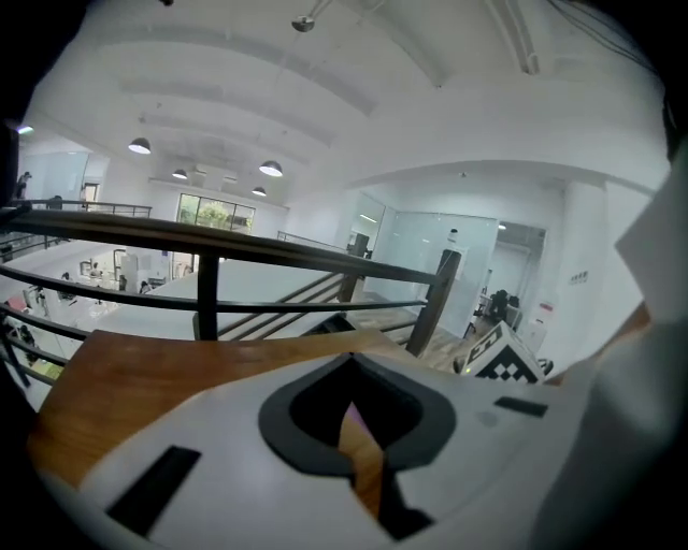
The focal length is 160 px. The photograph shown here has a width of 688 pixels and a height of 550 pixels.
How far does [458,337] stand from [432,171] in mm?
2942

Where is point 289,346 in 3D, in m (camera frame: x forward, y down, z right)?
(0.454, 0.221, -0.169)

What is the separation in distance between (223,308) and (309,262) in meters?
0.329

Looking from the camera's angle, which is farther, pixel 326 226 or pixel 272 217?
pixel 272 217

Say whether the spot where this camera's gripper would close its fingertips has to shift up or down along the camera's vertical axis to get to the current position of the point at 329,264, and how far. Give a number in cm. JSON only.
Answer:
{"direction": "up", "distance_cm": 8.7}

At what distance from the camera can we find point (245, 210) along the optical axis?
4922 millimetres

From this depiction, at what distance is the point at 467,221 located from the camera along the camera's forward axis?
2756mm

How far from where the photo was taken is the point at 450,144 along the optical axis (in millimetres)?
1267

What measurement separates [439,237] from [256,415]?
3.856m

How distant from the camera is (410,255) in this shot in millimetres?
3697

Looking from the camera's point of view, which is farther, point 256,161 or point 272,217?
point 272,217

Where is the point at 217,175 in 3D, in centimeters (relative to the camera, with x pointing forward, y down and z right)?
(400.6, -321.1, -417.1)

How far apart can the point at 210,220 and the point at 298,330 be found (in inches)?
208.68

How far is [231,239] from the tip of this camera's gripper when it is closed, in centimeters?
46.4

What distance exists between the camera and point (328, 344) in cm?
52.0

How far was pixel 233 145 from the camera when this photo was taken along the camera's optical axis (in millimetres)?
3205

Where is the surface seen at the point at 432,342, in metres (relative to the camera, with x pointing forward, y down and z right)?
(2.339, 1.114, 1.412)

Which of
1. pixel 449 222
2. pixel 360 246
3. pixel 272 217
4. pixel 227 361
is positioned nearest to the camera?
pixel 227 361

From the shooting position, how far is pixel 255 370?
1.079ft

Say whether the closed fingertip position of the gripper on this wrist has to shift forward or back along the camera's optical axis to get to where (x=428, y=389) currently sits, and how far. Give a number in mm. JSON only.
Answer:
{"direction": "back", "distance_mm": 54}

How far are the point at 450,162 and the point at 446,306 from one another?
8.868ft

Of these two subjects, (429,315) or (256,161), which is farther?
(256,161)

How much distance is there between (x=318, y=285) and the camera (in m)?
2.235

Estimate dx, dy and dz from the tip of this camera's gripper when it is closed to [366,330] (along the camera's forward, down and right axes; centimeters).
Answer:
(57.0, 19.3, 8.1)

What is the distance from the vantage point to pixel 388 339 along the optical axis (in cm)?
64.1

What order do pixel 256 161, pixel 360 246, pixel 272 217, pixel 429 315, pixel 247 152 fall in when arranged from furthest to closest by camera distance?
pixel 272 217 → pixel 256 161 → pixel 247 152 → pixel 360 246 → pixel 429 315

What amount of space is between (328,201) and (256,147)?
2710 mm
